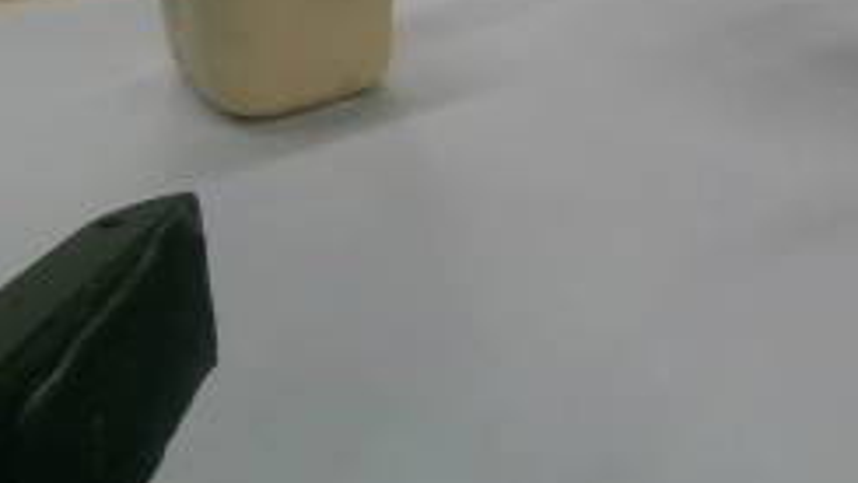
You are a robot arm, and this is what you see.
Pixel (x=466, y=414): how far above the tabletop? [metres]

0.000 metres

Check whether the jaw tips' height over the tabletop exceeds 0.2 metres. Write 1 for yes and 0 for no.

0

